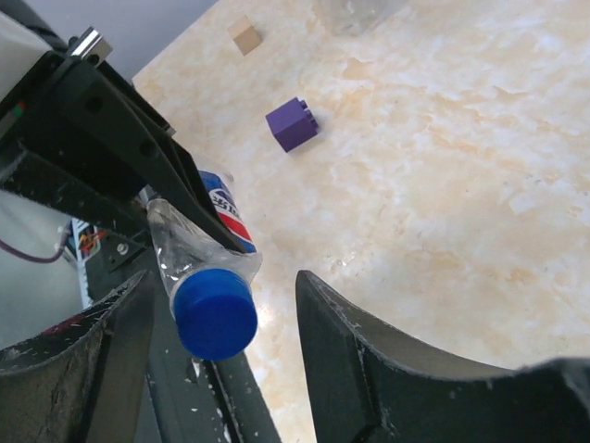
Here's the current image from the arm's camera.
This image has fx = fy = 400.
From the camera's view, which way would the purple cube seen at (292, 120) have to be slid to move it away from the gripper, left or right?
[A] right
[B] left
[A]
If the lens is focused on the bottle seen at (207, 273), should I tell the photographer to turn the focus nearer or farther to sharpen the purple cube seen at (292, 120)?
[A] farther
[B] nearer
[A]
Sorting the purple cube seen at (292, 120) and the bottle seen at (207, 273) by pixel row counted from the top, largest first, which ends up first in the list: the purple cube seen at (292, 120) or the bottle seen at (207, 273)?
[A] the purple cube
[B] the bottle
[B]
If you moved straight from the lens to each object at the same pace, which trip, to the purple cube seen at (292, 120) or the bottle seen at (207, 273), would be quicker?
[A] the purple cube
[B] the bottle
[B]
